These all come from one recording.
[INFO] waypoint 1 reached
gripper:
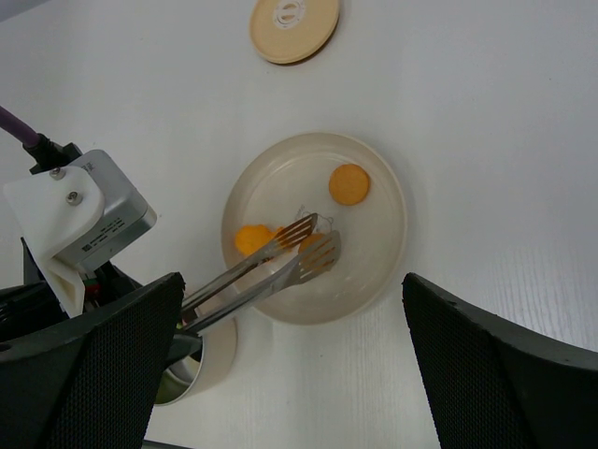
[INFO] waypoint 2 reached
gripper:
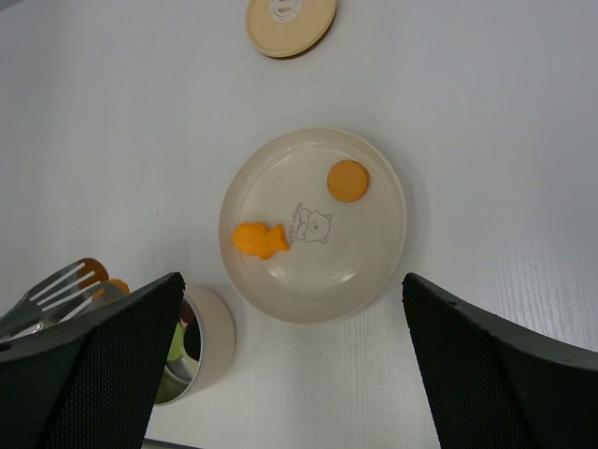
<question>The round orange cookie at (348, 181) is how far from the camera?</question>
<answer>14.3 inches</answer>
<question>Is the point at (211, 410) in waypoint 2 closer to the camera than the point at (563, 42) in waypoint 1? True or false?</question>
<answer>false</answer>
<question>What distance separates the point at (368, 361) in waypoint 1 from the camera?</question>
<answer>13.6 inches</answer>
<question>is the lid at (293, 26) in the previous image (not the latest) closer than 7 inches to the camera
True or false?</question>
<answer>false</answer>
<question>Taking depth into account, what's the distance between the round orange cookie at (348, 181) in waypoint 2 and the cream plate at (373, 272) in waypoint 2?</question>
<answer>3.6 inches</answer>
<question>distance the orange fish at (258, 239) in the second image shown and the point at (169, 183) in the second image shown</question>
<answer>6.5 inches</answer>
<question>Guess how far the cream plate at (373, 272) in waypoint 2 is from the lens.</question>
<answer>13.6 inches</answer>
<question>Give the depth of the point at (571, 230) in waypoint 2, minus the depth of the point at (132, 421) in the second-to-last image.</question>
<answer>7.6 inches</answer>
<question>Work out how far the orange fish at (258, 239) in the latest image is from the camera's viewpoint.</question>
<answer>15.1 inches</answer>
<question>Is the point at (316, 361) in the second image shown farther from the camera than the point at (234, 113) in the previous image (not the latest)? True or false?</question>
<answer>false</answer>
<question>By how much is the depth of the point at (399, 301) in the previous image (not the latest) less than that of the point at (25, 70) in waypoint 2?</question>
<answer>11.6 inches</answer>
